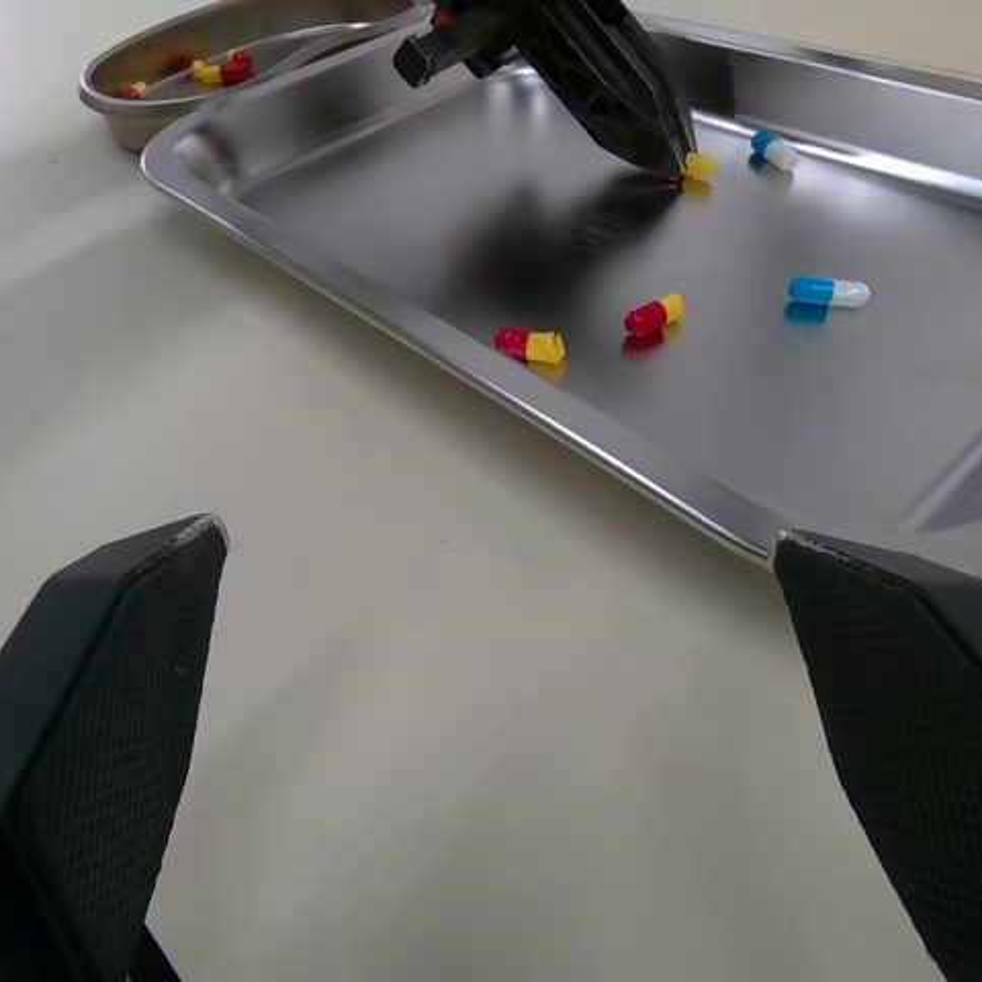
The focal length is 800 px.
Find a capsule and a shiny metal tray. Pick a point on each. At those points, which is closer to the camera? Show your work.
Capsule: at (823, 291), depth: about 21.8 cm
Shiny metal tray: at (919, 420), depth: about 18.9 cm
Comparison: 18.9 < 21.8
Closer to the camera: shiny metal tray
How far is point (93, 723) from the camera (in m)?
0.064
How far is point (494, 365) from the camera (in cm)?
18.5
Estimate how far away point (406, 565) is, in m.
0.179
